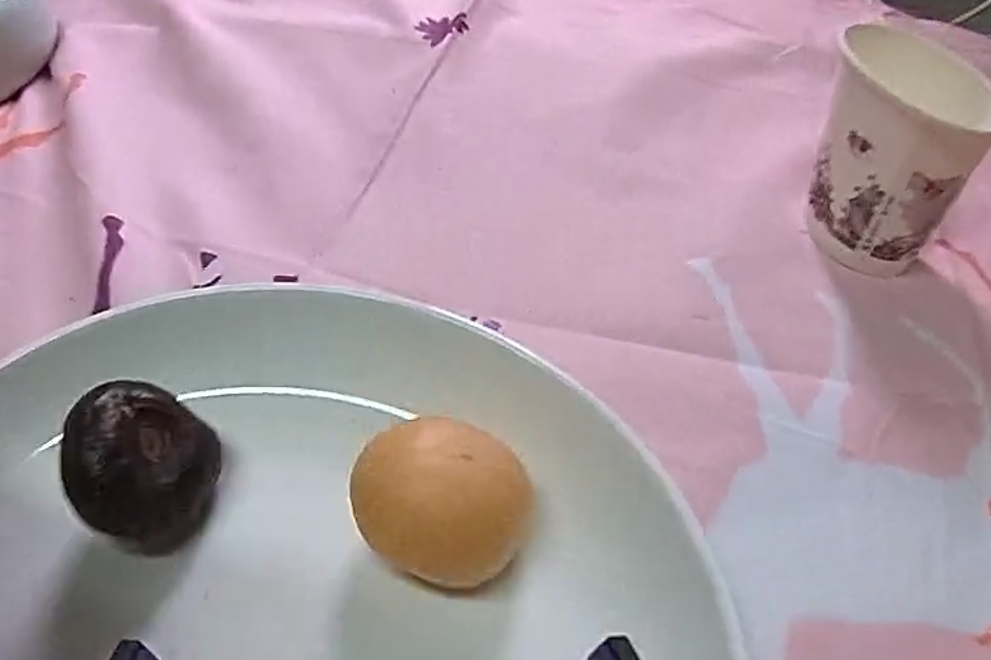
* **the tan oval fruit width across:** 4.7 centimeters.
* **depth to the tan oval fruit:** 19.6 centimeters.
